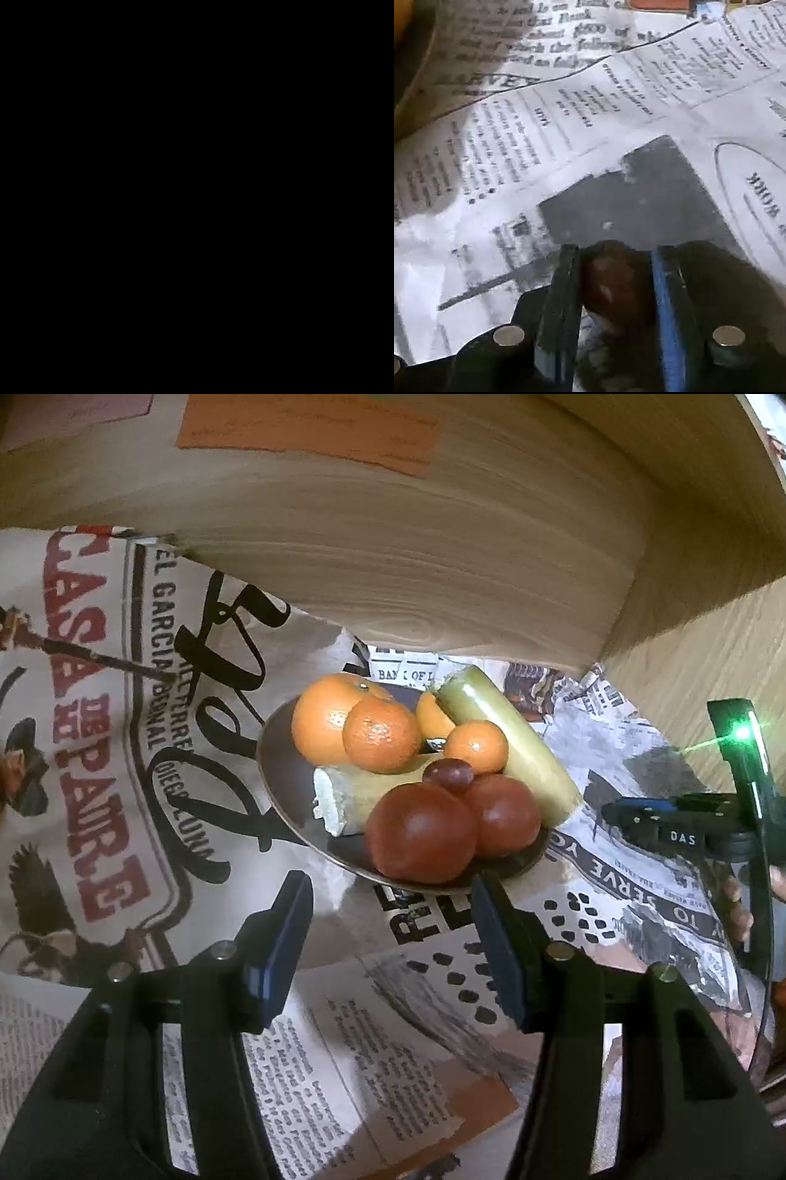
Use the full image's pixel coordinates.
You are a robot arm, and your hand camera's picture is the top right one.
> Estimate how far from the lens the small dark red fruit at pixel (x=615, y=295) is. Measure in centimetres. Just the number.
11
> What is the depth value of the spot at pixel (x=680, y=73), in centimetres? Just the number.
17
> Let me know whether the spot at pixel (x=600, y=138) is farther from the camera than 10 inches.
no
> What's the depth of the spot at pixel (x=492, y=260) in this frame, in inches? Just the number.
5
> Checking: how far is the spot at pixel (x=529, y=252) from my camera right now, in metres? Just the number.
0.13
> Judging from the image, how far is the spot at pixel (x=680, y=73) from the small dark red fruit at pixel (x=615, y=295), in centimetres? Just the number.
11
